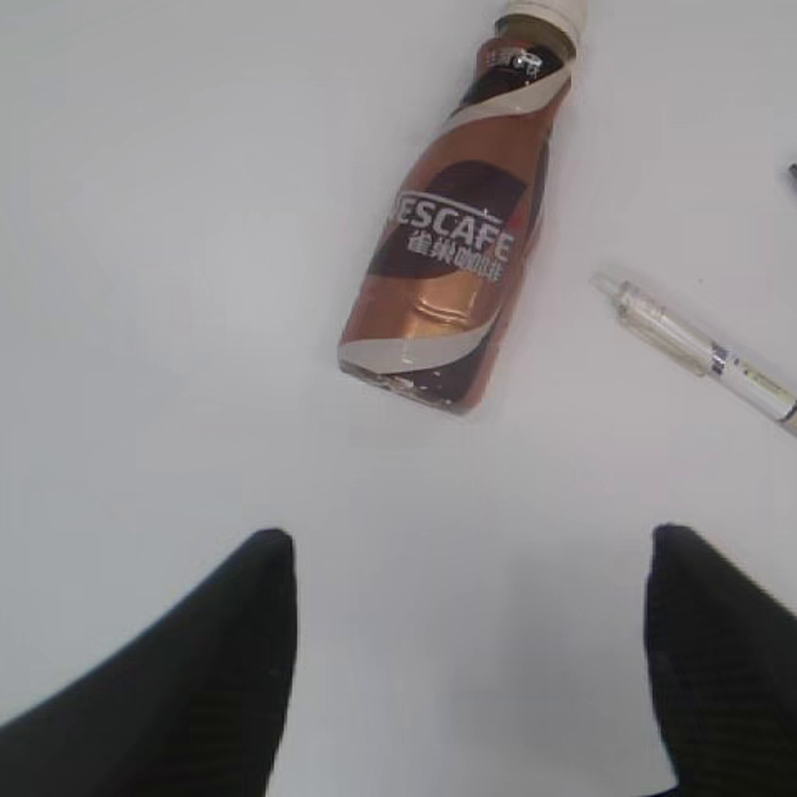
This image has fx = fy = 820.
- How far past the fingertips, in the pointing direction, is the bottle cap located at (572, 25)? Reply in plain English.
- Still 23.9 cm.
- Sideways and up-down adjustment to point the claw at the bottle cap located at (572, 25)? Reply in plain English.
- 4.0 cm to the right and 8.3 cm up to line up with the bottle cap located at (572, 25).
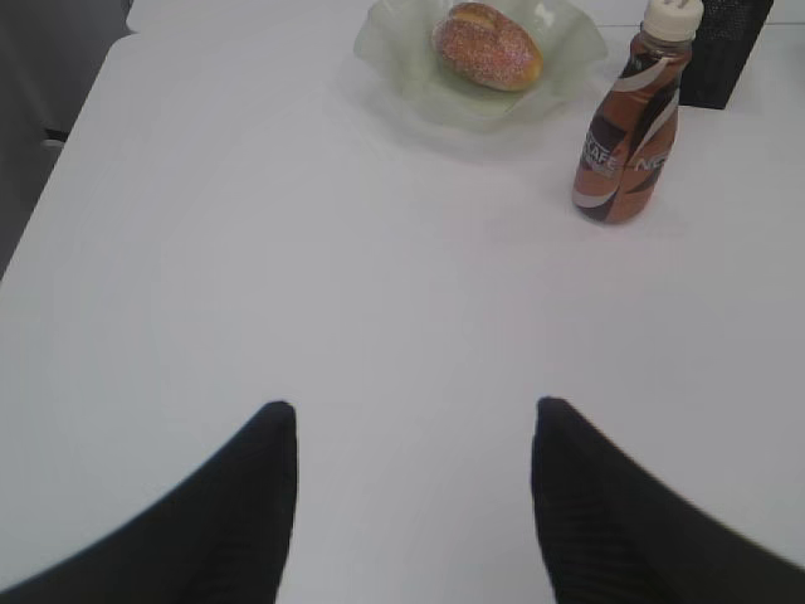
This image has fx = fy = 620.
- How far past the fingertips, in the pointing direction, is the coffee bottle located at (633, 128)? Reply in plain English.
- Still 32.1 cm.
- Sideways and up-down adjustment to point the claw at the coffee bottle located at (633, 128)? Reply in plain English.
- 14.8 cm to the right and 1.9 cm up to line up with the coffee bottle located at (633, 128).
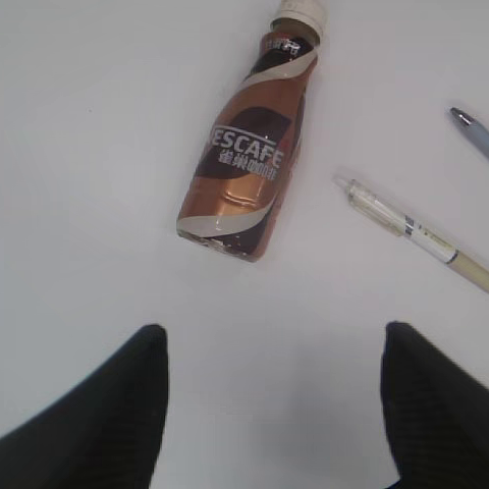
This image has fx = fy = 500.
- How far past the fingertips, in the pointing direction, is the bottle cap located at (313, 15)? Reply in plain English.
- Still 23.9 cm.
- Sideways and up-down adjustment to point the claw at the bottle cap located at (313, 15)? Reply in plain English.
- 2.6 cm to the right and 8.3 cm up to line up with the bottle cap located at (313, 15).
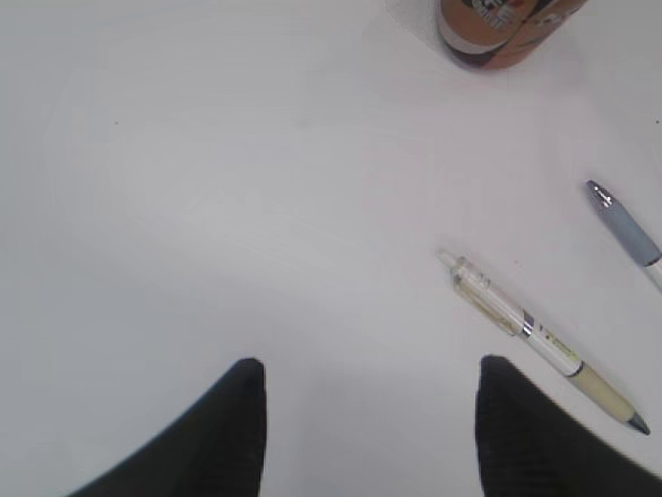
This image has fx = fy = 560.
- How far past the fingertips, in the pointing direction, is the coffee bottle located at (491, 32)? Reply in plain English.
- Still 17.5 cm.
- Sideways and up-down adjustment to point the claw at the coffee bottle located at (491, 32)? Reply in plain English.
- 5.6 cm to the right and 7.4 cm up to line up with the coffee bottle located at (491, 32).
